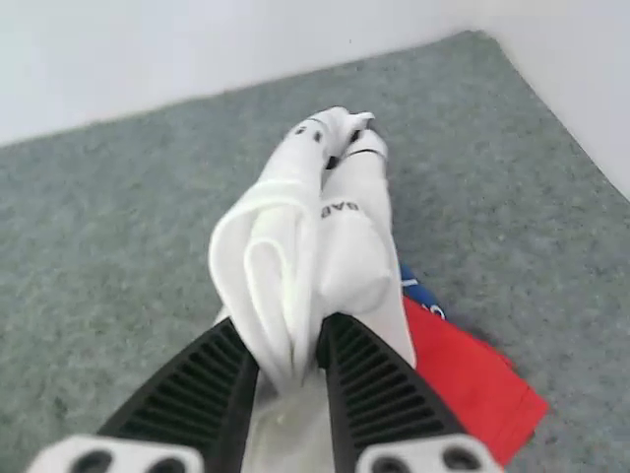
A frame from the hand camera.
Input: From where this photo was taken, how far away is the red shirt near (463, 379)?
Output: It's 31.0 centimeters away.
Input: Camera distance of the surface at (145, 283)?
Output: It's about 39.8 centimeters away.
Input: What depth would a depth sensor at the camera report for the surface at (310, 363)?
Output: Its depth is about 12.7 centimeters.
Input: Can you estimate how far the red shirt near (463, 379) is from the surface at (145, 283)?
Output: approx 27.3 centimeters
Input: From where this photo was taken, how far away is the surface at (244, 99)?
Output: I'd estimate 49.7 centimeters.
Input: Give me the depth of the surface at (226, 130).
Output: 47.6 centimeters or so.
